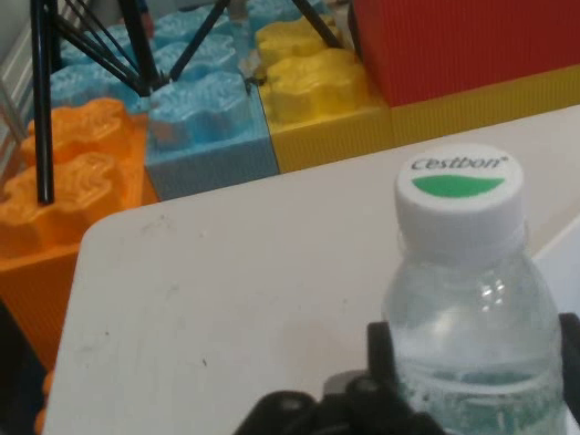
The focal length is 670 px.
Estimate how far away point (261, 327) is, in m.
0.395
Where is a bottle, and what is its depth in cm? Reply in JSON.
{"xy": [470, 313], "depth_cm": 16.6}
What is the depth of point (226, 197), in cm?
51.0
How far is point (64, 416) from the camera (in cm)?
36.0
